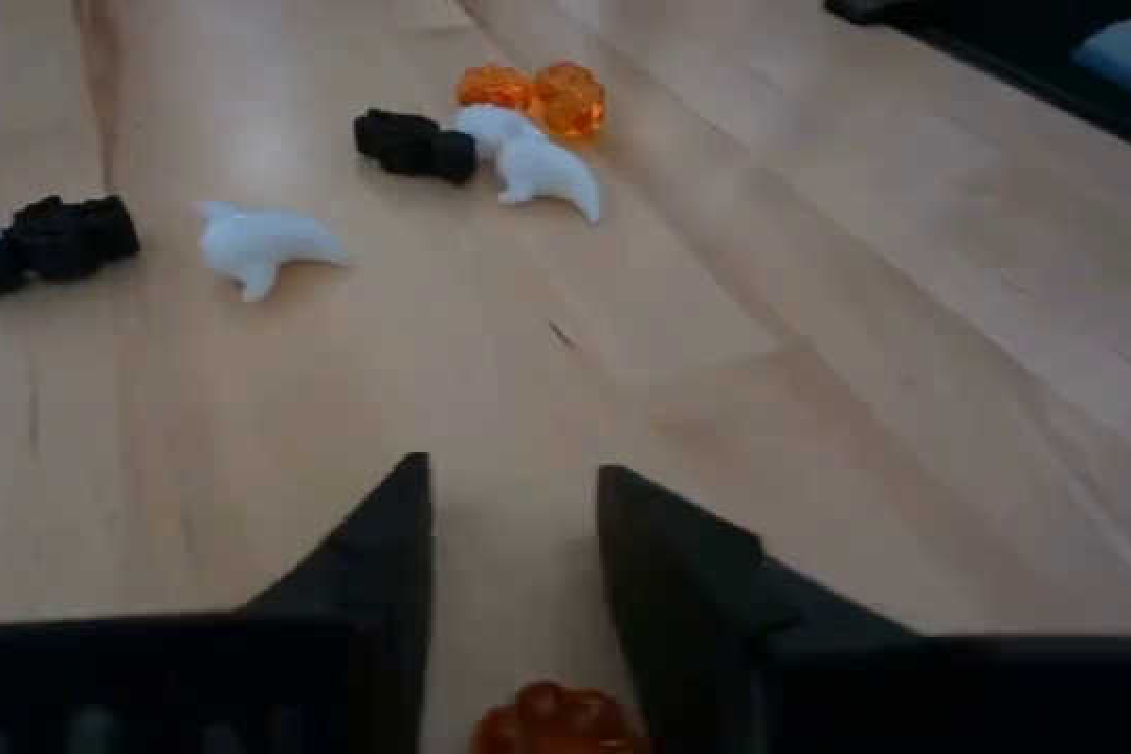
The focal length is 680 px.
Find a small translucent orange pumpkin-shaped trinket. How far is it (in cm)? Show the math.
Position in the image: (558, 721)
Endpoints: (484, 717), (625, 717)
Apparent span = 625 − 484 = 141 px
Physical span ≈ 1.9 cm
Distance from the camera = focal length × physical span ÷ apparent span = 680 × 1.9 ÷ 141 = 9.2 cm
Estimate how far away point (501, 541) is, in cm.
11.3
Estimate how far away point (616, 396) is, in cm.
13.7
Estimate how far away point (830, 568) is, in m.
0.113
